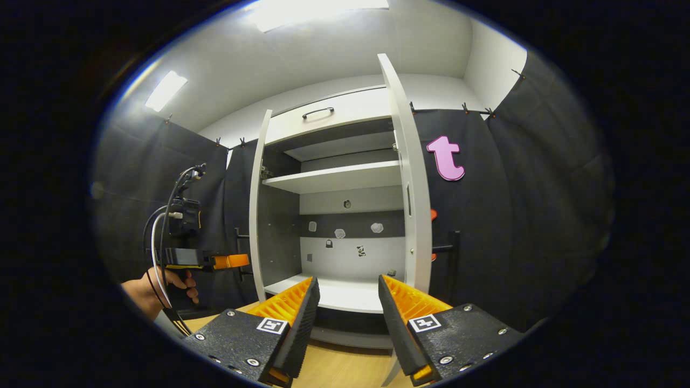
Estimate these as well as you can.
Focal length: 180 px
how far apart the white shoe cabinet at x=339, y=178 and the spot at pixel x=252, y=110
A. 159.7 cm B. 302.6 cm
B
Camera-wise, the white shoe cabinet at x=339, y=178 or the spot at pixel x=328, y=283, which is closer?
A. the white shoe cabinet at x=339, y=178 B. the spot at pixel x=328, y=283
A
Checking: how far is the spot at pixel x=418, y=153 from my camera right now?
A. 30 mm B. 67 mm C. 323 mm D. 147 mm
D
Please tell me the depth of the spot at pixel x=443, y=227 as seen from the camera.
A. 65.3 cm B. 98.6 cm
A
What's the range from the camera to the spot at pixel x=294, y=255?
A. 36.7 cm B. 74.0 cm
B
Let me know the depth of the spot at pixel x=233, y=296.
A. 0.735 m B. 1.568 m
A
